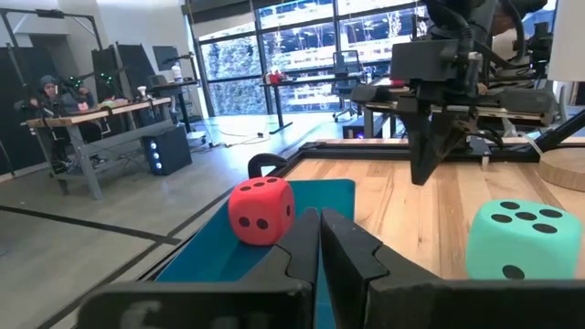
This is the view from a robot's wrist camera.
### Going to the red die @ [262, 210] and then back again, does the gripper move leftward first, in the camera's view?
Yes.

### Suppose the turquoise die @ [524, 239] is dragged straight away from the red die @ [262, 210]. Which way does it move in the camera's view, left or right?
Right.

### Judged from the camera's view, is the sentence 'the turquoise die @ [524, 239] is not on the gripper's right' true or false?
False.

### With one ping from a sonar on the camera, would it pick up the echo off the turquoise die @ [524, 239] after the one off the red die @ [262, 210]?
No.

